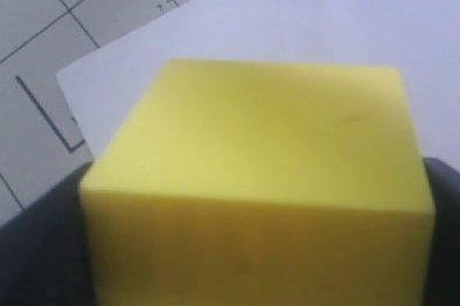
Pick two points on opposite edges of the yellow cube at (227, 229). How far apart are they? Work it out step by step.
True size ≈ 6.1 cm
Endpoints: (86, 225), (431, 236)
Size in pixels = √((431 − 86)² + (236 − 225)²) = 345 px
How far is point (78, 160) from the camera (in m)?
0.188
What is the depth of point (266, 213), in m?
0.097
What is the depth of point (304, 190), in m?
0.099
